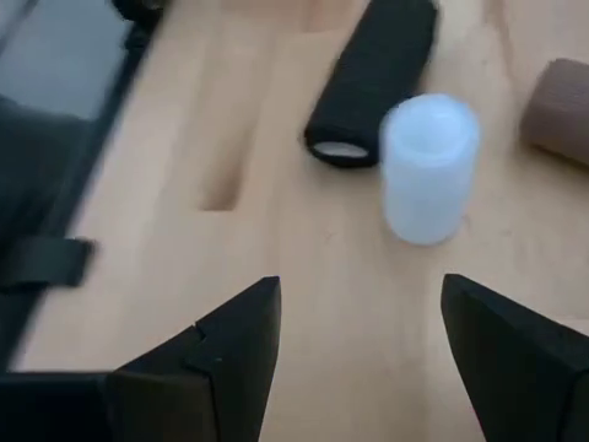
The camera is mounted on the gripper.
Where along the depth axis is the spot at column 301, row 267, counting from the camera?
0.184 metres
Tell me how far into the scene the bottle seen at column 430, row 166 sits, measured from the camera.
0.132 metres
Assess if the spot at column 50, row 81 is at a larger distance from the camera than the spot at column 328, row 221. Answer yes or no.
Yes
Tell me the distance from the viewpoint to the spot at column 486, row 270.
0.163 metres
Please report the distance between the lens and the spot at column 323, row 107.
0.190 metres
What's the distance to the spot at column 583, row 222 from the camera position?
0.163 metres
Camera-to-spot at column 530, row 411 range?
0.065 metres
Measure the bottle seen at column 430, row 166 to the spot at column 583, row 222, straight line.
0.087 metres
